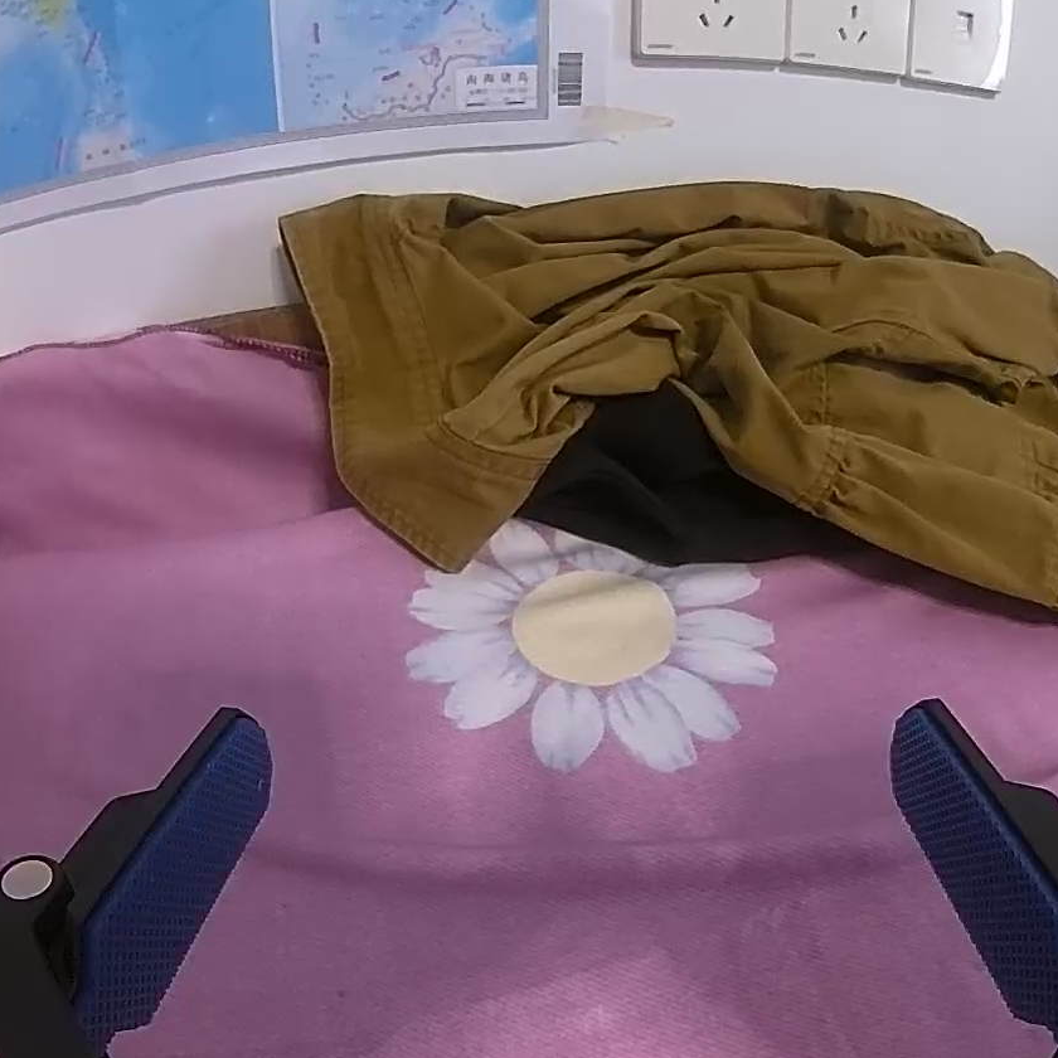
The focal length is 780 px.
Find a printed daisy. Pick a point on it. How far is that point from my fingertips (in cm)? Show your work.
Where the fingertips would meet: pixel (579, 700), depth ≈ 13.1 cm
Printed daisy: pixel (592, 641), depth ≈ 28.6 cm
Forward = object depth - fingertip depth = 28.6 - 13.1 = 15.5 cm
Right of the fingertips ≈ 0.4 cm
Down from the fingertips ≈ 1.9 cm
Distance = sqrt(forward^2 + right^2 + down^2) = sqrt(15.5^2 + 0.4^2 + 1.9^2) = 15.6 cm
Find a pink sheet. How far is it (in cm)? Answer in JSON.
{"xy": [580, 1006], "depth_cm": 17.9}
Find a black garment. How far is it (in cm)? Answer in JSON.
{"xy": [655, 490], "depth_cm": 31.0}
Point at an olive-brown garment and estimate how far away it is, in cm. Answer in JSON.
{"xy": [705, 364], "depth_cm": 32.1}
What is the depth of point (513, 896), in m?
0.208
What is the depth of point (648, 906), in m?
0.205
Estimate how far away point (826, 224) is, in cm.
37.1
